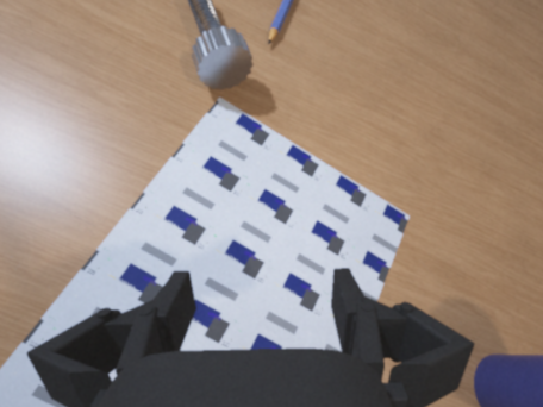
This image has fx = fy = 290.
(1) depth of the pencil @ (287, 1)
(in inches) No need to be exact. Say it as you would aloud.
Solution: thirteen inches
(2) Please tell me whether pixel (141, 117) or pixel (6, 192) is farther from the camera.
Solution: pixel (141, 117)
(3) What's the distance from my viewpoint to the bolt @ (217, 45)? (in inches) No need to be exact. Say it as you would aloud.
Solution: nine inches
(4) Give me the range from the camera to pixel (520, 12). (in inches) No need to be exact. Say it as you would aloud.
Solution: seventeen inches
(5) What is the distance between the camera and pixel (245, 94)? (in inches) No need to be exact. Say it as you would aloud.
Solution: eleven inches
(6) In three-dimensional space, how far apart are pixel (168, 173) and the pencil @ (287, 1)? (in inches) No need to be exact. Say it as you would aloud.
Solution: nine inches
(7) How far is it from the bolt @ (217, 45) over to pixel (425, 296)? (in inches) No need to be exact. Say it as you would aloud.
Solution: eleven inches
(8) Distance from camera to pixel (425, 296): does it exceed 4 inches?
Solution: yes
